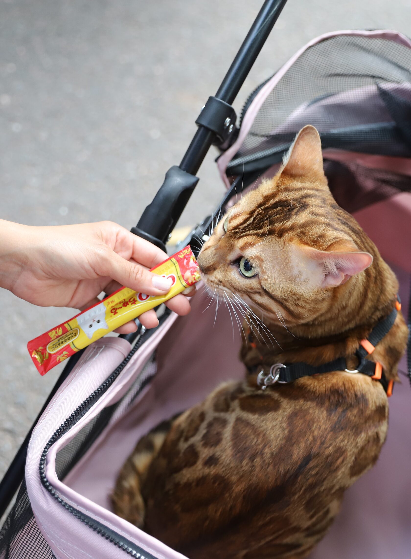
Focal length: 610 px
> In this image, is the treat tube @ (111, 314) narrower than 3.6 cm? Write 1 for yes and 0 for no.
1
> how long is the treat tube @ (111, 314) actually, not in the image
13.9 cm
